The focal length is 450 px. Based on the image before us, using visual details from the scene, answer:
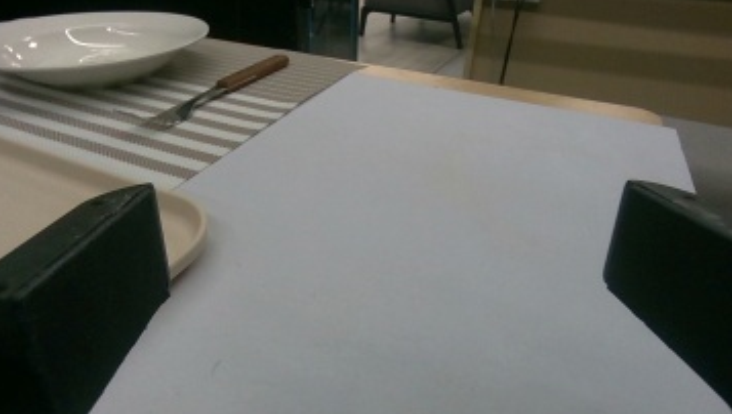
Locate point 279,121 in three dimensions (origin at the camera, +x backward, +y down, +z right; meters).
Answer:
(-0.347, -0.066, -0.067)

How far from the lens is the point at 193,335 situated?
0.174 m

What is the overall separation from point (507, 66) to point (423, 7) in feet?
6.383

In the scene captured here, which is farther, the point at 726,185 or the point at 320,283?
the point at 726,185

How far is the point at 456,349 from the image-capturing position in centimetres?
17.2

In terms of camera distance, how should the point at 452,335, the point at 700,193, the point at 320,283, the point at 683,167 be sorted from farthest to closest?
the point at 700,193
the point at 683,167
the point at 320,283
the point at 452,335

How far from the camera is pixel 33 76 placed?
1.164 feet

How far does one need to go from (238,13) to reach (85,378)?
1.570 m

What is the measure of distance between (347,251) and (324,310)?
1.58 inches

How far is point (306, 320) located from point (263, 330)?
0.058 feet

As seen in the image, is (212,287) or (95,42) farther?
(95,42)

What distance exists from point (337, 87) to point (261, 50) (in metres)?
0.158

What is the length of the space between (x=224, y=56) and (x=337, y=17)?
160.1 centimetres

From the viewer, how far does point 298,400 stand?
0.499 ft

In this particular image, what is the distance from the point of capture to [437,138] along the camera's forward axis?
330 millimetres

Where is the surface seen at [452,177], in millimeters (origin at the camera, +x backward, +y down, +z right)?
(-283, -19, 54)

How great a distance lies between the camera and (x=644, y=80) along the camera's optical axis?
4.455 feet

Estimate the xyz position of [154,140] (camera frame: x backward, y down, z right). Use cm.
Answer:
(-31.3, -4.7, -15.0)

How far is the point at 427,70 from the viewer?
111.82 inches

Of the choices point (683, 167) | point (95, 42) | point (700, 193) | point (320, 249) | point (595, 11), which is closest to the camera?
point (320, 249)

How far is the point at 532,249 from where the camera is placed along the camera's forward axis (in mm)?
225

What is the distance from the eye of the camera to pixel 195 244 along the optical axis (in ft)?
0.649
